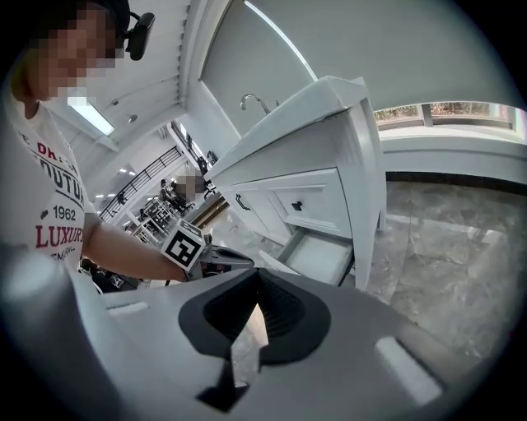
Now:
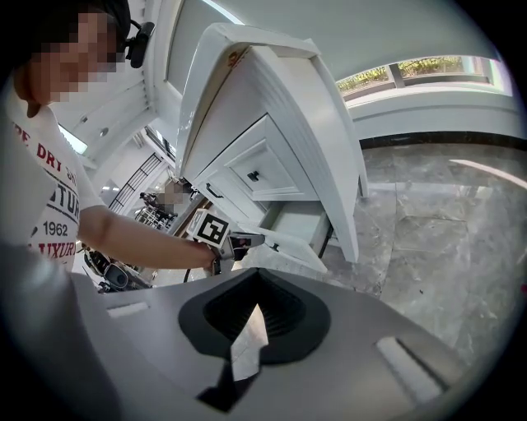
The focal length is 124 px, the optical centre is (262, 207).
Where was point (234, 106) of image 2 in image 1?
[305, 149]
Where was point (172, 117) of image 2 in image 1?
[200, 115]
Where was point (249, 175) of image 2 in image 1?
[293, 204]
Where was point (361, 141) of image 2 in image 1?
[386, 173]
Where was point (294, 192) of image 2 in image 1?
[330, 227]
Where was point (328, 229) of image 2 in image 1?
[350, 261]
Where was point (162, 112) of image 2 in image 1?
[191, 109]
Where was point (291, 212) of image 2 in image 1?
[317, 238]
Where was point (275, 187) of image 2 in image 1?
[313, 219]
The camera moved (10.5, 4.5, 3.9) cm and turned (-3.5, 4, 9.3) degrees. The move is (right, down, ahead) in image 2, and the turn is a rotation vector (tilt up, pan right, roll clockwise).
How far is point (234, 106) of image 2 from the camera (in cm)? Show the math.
In image 1: (305, 149)
Lens distortion: too large to triangulate
Estimated depth ≈ 19.5 cm
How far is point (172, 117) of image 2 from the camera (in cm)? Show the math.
In image 1: (200, 115)
Lens distortion: too large to triangulate
Estimated depth ≈ 204.8 cm
